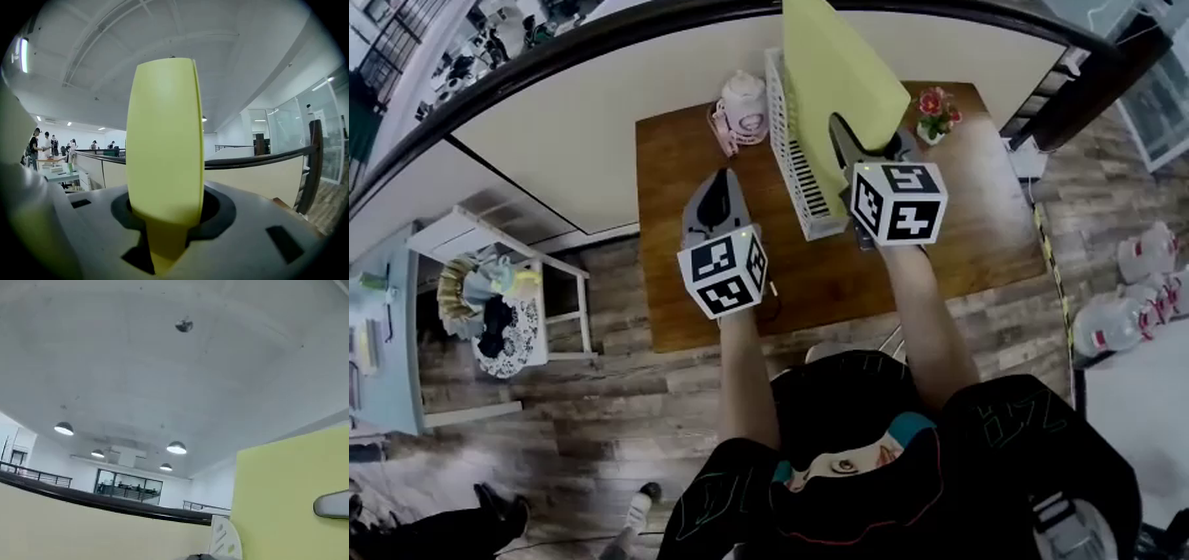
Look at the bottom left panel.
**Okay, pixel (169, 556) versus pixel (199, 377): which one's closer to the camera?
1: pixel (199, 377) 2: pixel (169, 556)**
2

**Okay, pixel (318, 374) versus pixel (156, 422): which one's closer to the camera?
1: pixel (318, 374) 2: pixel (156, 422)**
1

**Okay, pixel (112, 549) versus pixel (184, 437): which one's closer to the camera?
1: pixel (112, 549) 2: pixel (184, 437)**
1

